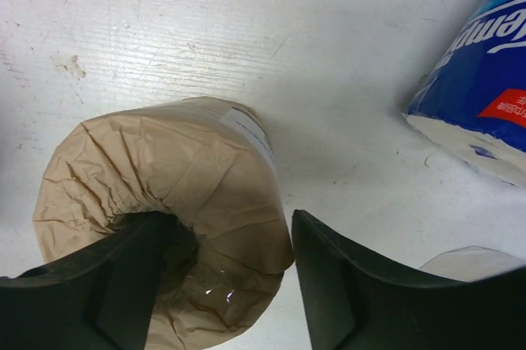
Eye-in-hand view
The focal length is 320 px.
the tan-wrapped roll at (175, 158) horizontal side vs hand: left
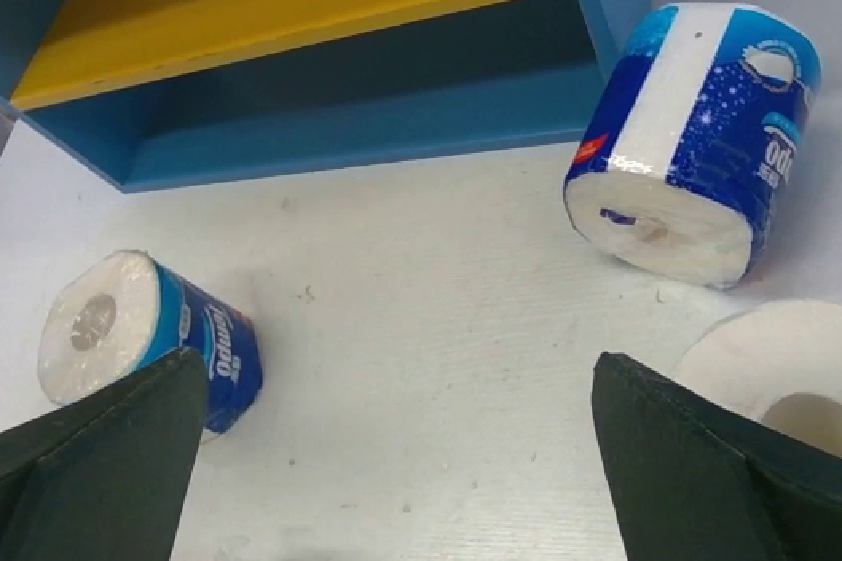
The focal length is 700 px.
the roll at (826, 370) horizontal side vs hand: right
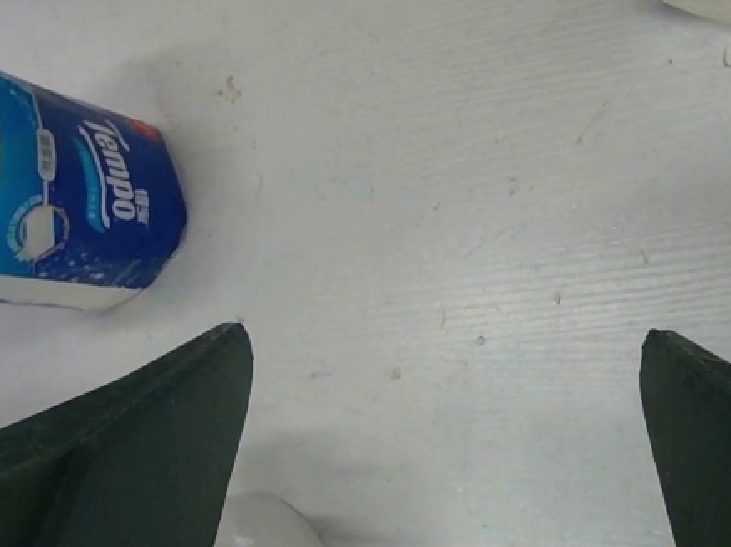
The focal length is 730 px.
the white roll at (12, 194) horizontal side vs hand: left
